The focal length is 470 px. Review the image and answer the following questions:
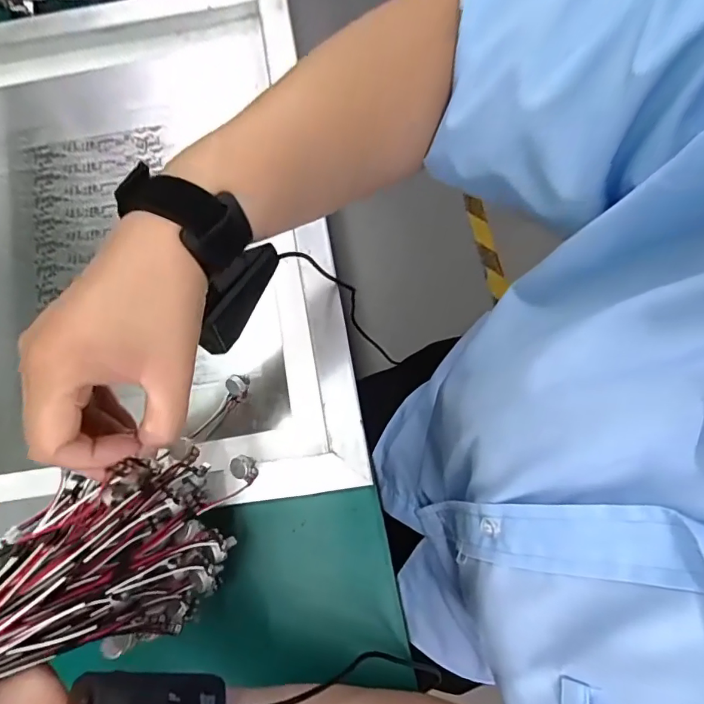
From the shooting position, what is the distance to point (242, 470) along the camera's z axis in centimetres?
32.7

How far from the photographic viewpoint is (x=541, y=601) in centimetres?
21.6

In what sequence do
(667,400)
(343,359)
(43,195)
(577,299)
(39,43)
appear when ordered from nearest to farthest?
(667,400) < (577,299) < (343,359) < (43,195) < (39,43)

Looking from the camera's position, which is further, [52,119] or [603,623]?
[52,119]

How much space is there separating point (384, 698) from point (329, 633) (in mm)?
67

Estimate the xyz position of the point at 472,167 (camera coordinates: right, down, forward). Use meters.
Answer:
(0.062, -0.096, 0.286)

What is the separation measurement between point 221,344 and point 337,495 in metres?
0.163

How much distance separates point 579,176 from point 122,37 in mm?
501

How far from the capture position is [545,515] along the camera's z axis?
0.733ft

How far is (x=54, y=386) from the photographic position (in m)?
0.191

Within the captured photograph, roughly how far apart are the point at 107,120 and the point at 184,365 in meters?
0.386

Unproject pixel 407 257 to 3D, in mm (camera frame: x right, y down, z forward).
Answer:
(74, -129, 741)

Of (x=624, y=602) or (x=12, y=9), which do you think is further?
(x=12, y=9)

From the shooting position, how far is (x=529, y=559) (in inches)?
8.87

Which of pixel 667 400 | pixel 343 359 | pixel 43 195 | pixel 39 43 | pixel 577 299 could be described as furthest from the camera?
pixel 39 43

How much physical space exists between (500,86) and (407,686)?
365 mm

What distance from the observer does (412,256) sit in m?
0.739

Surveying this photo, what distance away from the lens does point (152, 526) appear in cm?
25.3

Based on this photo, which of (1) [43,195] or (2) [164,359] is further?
(1) [43,195]

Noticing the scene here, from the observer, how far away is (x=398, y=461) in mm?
497

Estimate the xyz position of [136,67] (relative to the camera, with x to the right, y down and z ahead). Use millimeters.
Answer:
(-225, -283, 509)

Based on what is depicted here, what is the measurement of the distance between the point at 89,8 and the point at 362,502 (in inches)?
22.27

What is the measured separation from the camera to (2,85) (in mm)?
502
